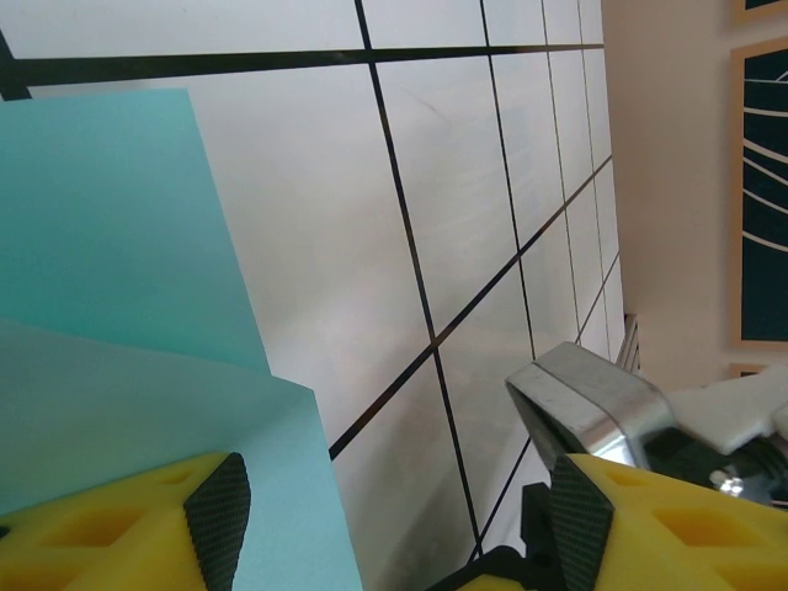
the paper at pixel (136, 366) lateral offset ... 1.8 inches left
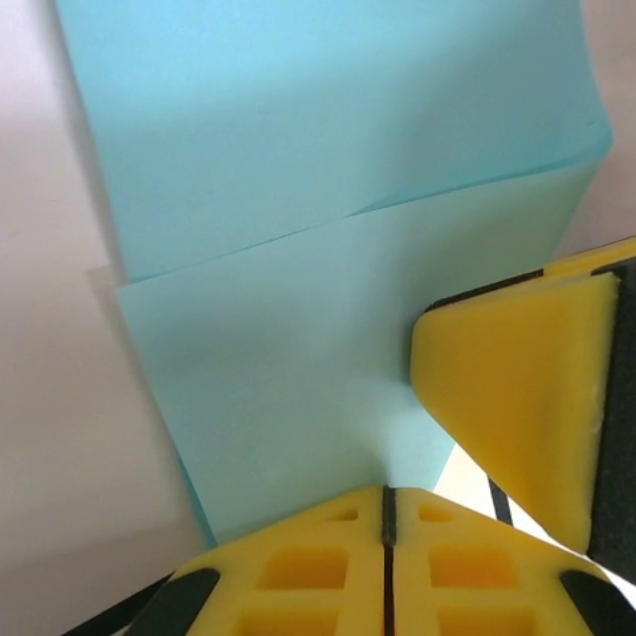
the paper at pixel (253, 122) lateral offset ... 0.8 inches left
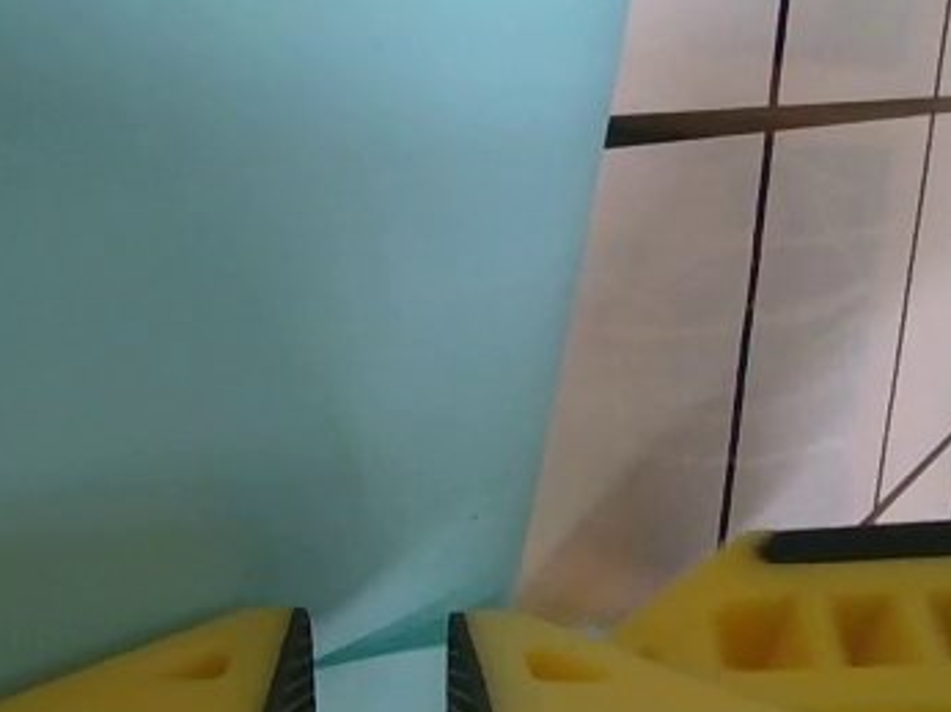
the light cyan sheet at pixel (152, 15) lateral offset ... 0.7 inches left
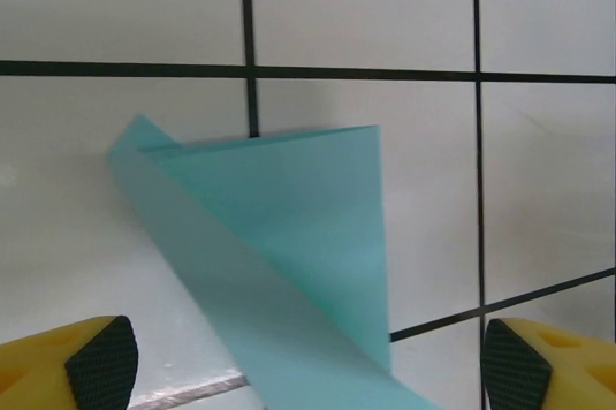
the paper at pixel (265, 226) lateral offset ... 0.6 inches left
